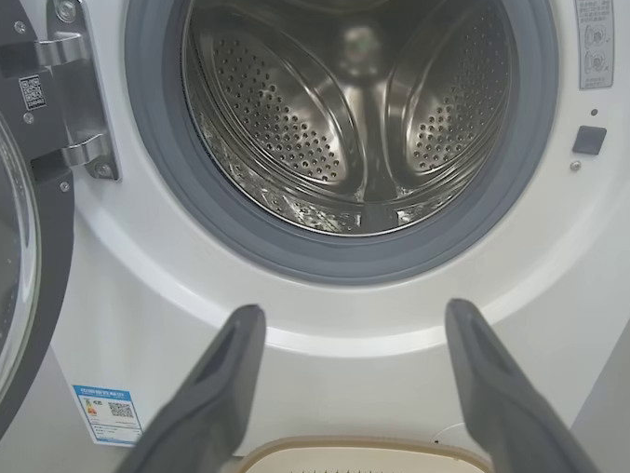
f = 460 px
<question>is the point at (105, 332) more distant from the lens than the point at (585, 154)
True or false?</question>
<answer>True</answer>
<question>How far does the point at (51, 330) lie from the point of view of this shot? Use millimetres.</question>
<answer>Seen from the camera, the point at (51, 330) lies at a depth of 351 mm.</answer>
<question>Estimate the camera's range to the point at (78, 304). Use millimetres.</question>
<answer>From where the picture was taken, the point at (78, 304) is about 463 mm away.</answer>
<question>How far do you reckon the point at (585, 154) is from the point at (447, 290)? Use millimetres.</question>
<answer>Measured point to point, the point at (585, 154) and the point at (447, 290) are 169 mm apart.</answer>
<question>Estimate how far the point at (105, 332) lies from the point at (78, 304) in the physical scene. Use millimetres.</question>
<answer>The point at (78, 304) and the point at (105, 332) are 39 mm apart.</answer>
<question>distance camera the point at (372, 348)
Use millimetres.</question>
<answer>Along the camera's viewing axis, the point at (372, 348) is 464 mm out.</answer>
